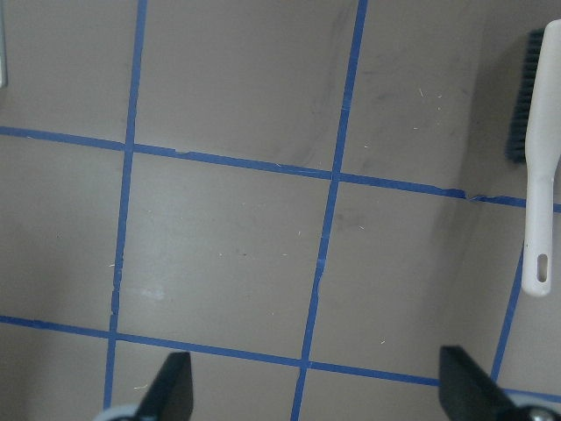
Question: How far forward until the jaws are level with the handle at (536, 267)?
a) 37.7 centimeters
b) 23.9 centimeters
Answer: b

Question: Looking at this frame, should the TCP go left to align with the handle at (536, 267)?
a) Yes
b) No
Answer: b

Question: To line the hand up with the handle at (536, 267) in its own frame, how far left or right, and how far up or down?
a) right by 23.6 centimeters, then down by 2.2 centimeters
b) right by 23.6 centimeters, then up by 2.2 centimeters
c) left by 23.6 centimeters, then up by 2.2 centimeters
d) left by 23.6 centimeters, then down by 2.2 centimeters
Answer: a

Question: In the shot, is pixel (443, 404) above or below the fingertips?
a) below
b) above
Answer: a

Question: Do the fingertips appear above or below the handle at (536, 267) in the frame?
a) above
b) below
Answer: b

